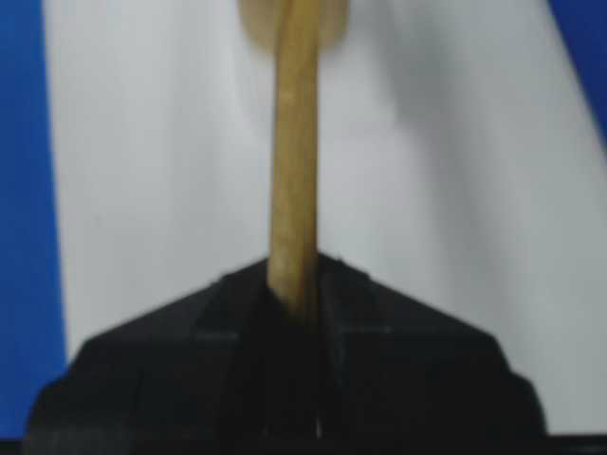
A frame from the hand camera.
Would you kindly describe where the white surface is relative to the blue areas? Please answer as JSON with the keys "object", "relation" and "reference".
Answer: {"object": "white surface", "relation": "between", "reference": "blue areas on the left and right"}
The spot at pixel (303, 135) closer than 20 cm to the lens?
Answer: Yes
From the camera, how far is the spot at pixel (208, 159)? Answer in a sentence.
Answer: From the look of it, the spot at pixel (208, 159) is 26.3 cm from the camera.
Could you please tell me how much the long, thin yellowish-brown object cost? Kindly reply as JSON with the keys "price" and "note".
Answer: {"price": null, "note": "The price can't be told from the photo."}
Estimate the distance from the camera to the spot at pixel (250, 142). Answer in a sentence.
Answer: The spot at pixel (250, 142) lies at roughly 26.7 cm from the camera.
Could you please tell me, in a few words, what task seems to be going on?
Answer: Holding a thin stick-like object in a gripper
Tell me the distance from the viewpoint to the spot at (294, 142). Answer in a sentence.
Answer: From the look of it, the spot at (294, 142) is 12.8 cm from the camera.
